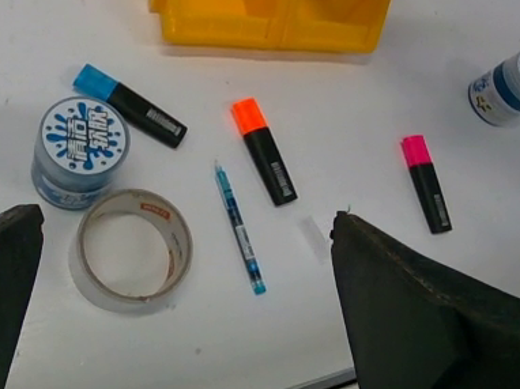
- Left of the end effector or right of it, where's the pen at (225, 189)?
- right
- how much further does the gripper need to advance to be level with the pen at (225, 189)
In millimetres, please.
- approx. 198 mm
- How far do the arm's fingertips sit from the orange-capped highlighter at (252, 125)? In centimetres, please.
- approx. 35.5 cm
